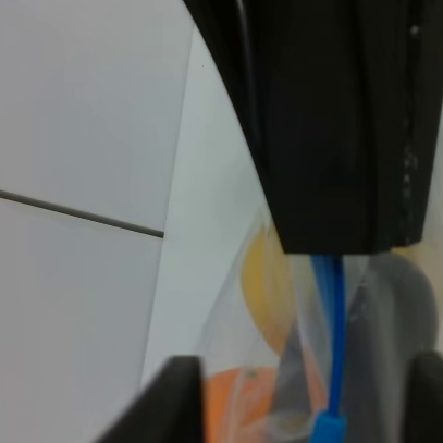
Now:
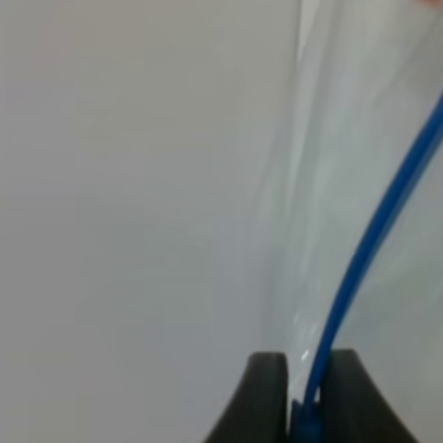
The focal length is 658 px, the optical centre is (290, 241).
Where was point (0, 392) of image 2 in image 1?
out of view
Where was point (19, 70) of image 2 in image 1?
out of view
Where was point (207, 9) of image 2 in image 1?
[76, 346]
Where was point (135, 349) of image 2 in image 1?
out of view
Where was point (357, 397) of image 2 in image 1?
on the gripper
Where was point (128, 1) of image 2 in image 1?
[8, 342]
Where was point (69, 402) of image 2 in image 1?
out of view
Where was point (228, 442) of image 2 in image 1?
on the gripper
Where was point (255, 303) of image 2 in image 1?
out of view
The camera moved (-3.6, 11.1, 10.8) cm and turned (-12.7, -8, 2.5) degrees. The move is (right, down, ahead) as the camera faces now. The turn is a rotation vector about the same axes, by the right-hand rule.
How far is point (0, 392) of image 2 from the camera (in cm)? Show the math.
Match in image 1: out of view, so can't triangulate
Depth by eye ≈ 39.2 cm
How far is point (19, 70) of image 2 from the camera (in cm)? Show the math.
Match in image 1: out of view, so can't triangulate
Depth by eye ≈ 38.9 cm
